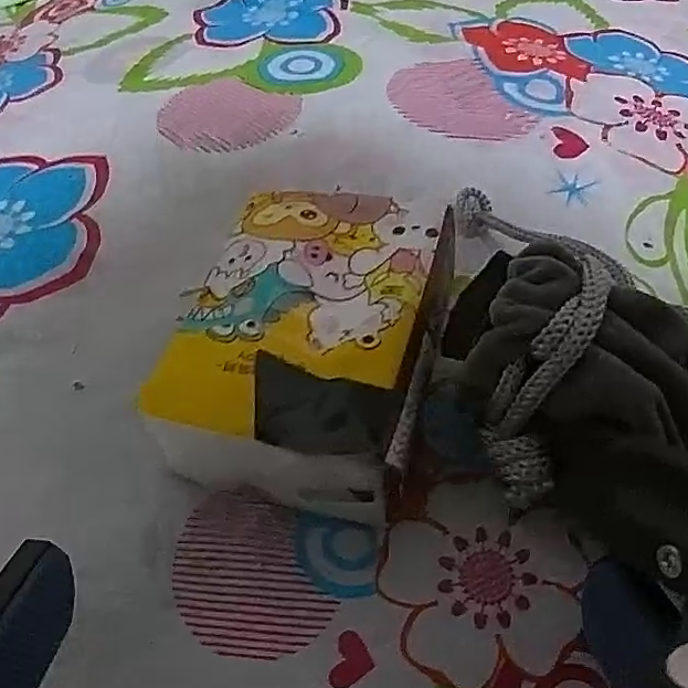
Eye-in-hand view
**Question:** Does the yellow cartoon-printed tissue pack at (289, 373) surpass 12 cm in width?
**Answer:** No.

